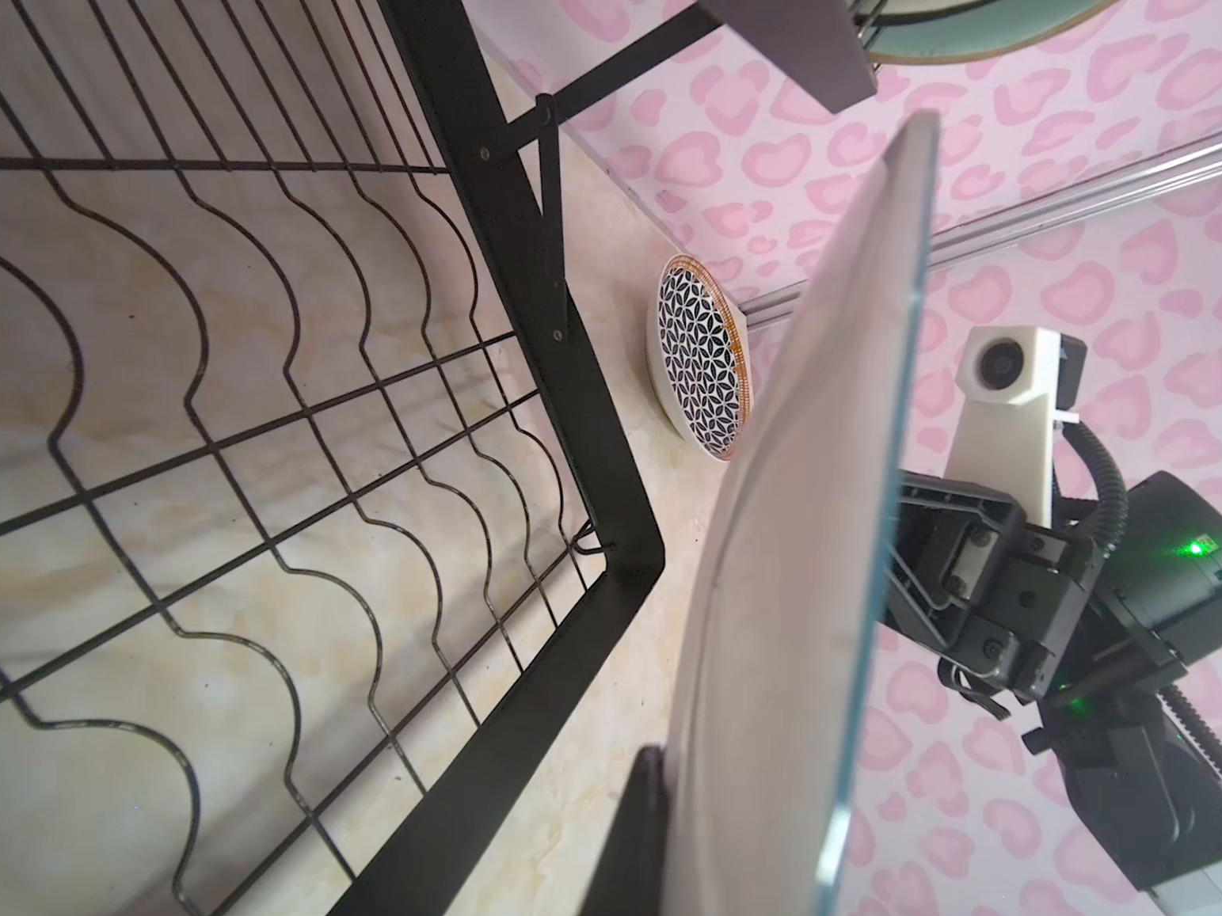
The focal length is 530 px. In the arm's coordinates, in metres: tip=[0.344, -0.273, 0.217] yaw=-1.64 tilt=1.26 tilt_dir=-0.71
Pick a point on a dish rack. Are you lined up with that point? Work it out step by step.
Dish rack: pixel (306, 542)
Spot straight below the gripper: (187, 745)
Error right in the image ~ 0.015 m
Error up in the image ~ 0.070 m
Image right, in the arm's axes = (cos(yaw), sin(yaw)) = (cos(-1.64), sin(-1.64)) = (-0.069, -0.998)
Image up, in the arm's axes = (-sin(yaw), cos(yaw)) = (0.998, -0.069)
Move = error right * image right + error up * image up = 0.015 * (-0.069, -0.998) + 0.070 * (0.998, -0.069) = (0.069, -0.020) m
Target = tip + move = (0.344, -0.273) + (0.069, -0.020) = (0.413, -0.293) m
Length of the move = sqrt(0.069**2 + (-0.020)**2) = 0.072 m
Lined up (within 0.02 m)? 0.072 >= 0.02, so no
